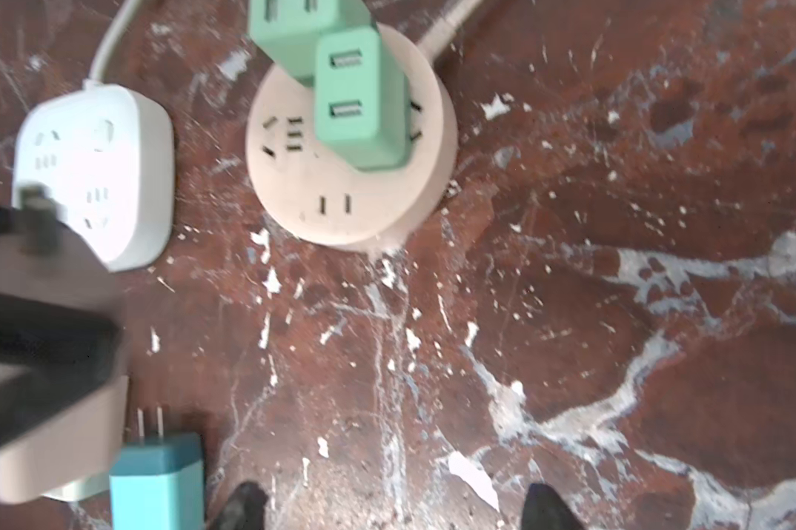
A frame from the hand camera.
Prompt: Relative to the gripper, is the plug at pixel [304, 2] on the right or the left in this photo?
Response: left

Prompt: Does moving the plug to where the white square power strip is mean moving it farther from the camera or closer to the camera?
Response: farther

Prompt: Which way does the plug have to go in the picture to reach the white square power strip? Up or down?
Response: down

Prompt: What horizontal direction, left or right, takes the plug to the white square power strip in this picture?
Response: left

